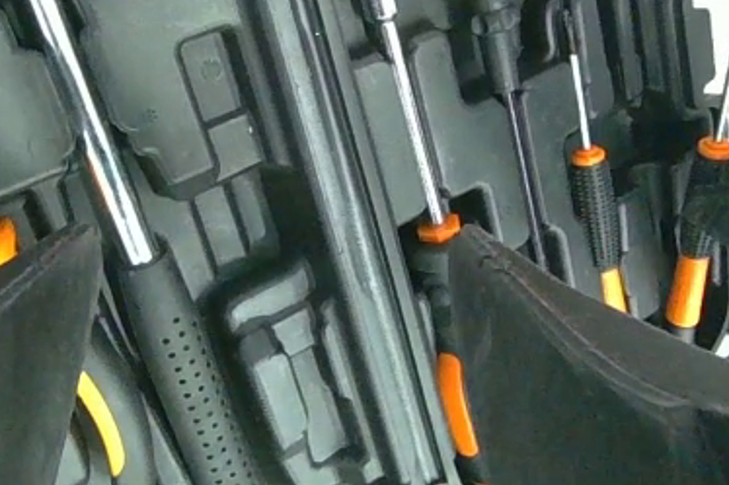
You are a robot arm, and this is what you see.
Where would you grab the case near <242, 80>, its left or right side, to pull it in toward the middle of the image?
right
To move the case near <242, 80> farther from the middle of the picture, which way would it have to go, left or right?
left
